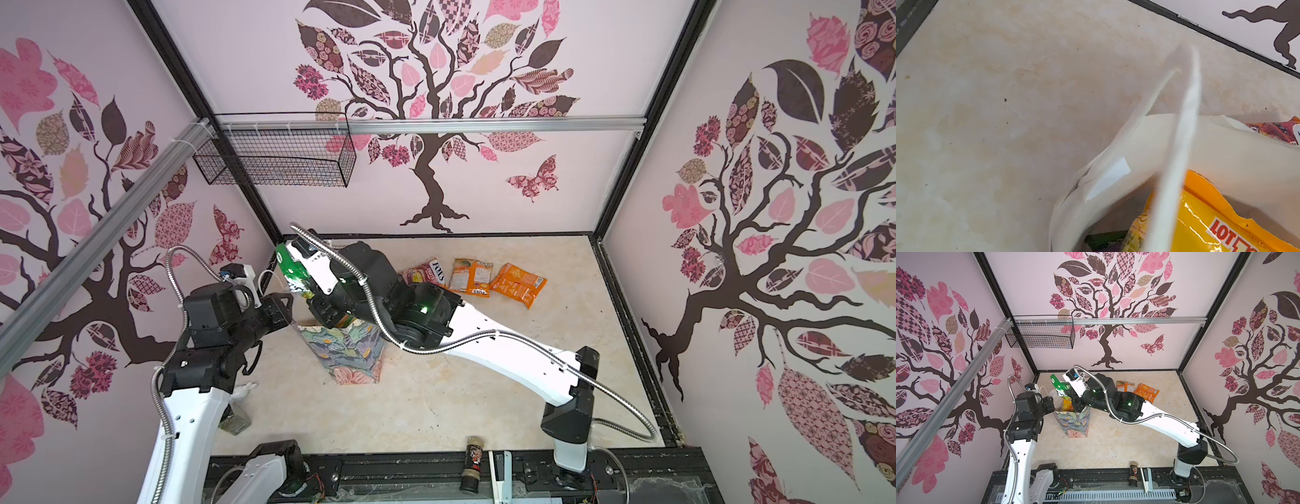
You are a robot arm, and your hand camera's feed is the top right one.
I need the actual distance from the point at (1021, 171) to the point at (1251, 53), not the on-screen one. I need it in inches. Digits only. 19.3
What is the Euclidean distance between the point at (933, 125) and the point at (1047, 111)? I need it in inches. Digits only. 4.9
I wonder if the point at (1251, 53) is further away from the camera than the point at (922, 198). Answer yes or no. Yes
